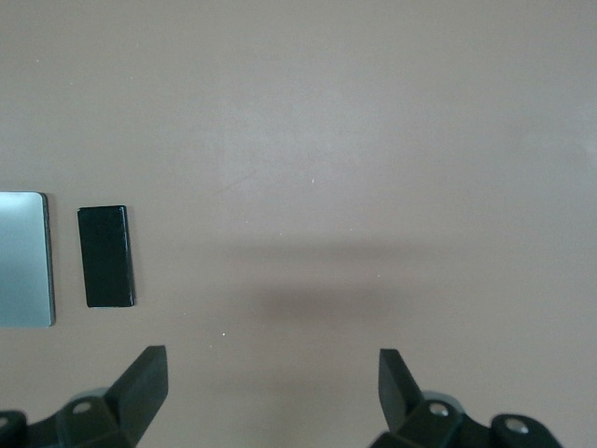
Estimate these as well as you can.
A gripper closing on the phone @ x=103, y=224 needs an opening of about 0.076 m.
